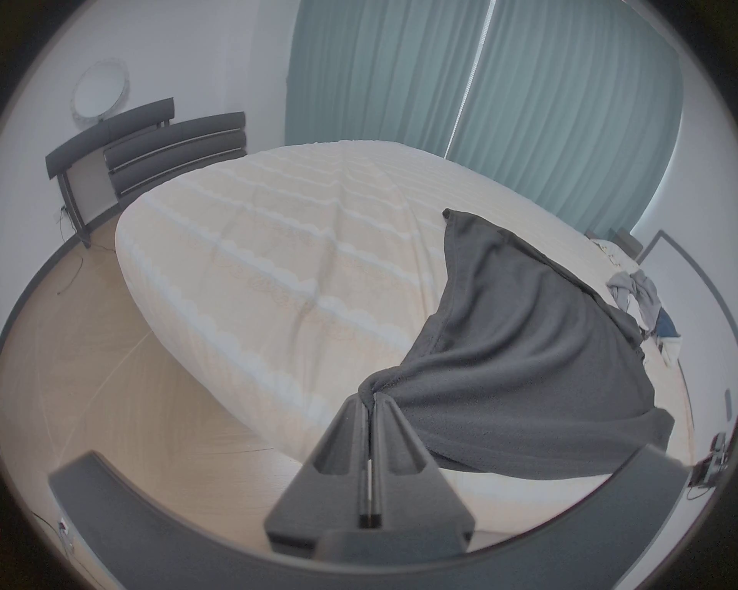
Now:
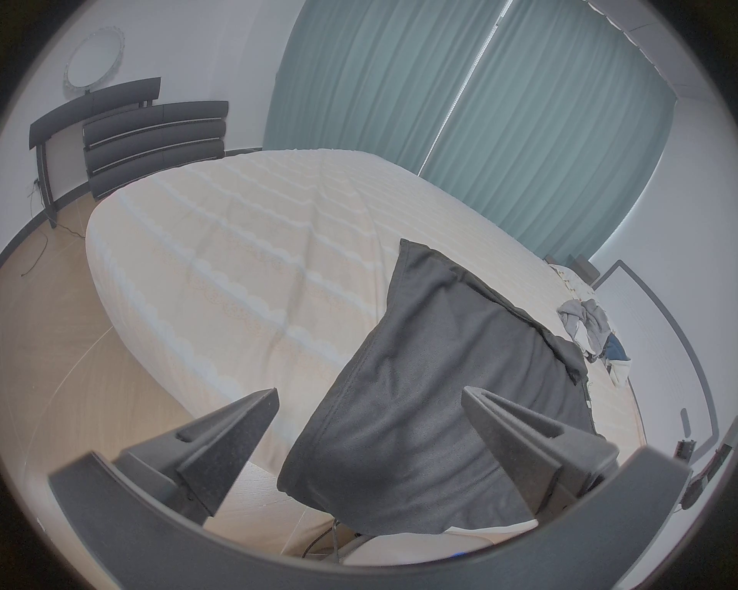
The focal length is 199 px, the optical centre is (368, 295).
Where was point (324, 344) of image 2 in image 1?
[360, 313]
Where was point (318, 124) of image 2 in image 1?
[335, 121]
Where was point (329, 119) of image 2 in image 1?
[345, 115]
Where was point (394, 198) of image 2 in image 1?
[422, 176]
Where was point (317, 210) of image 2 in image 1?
[344, 189]
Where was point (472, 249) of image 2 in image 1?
[512, 222]
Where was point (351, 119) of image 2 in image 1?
[367, 111]
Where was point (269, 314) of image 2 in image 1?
[298, 284]
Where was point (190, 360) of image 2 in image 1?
[212, 336]
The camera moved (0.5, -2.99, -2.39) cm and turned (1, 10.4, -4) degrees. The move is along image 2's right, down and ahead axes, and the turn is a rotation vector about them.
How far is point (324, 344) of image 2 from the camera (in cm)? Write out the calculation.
Same point in image 1: (360, 313)
Lens distortion: small
With the camera's turn undone = (360, 313) rotated by (-1, -10.4, 4) degrees = (322, 315)
Shift in y = 315 - 344 = -29 px
Pixels from centre = 315 - 295 = 20 px
Depth = (focal length * move down - pixels from centre * move ahead) / shift = (199 * (-2.99) - 20 * (-2.39)) / (-29) = (-595.01 - (-47.8)) / (-29) = -547.21 / (-29) = 18.9 cm
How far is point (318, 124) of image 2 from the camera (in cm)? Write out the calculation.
Same point in image 1: (335, 121)
Lens distortion: too large to triangulate
Depth by eye: about 142.3 cm
